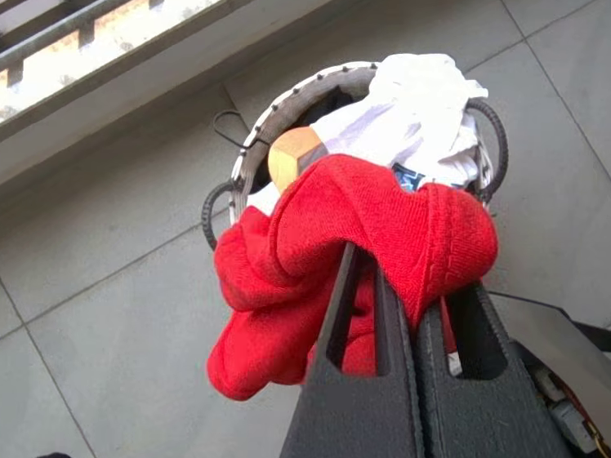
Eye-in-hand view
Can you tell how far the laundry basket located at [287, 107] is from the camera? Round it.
84 centimeters.
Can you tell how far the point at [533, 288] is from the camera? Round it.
111 centimeters.
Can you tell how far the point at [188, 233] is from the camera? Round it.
123 centimeters.
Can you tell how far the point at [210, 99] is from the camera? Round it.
124 centimeters.
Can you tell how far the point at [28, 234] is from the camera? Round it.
124 centimeters.
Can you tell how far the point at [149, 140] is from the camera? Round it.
124 centimeters.
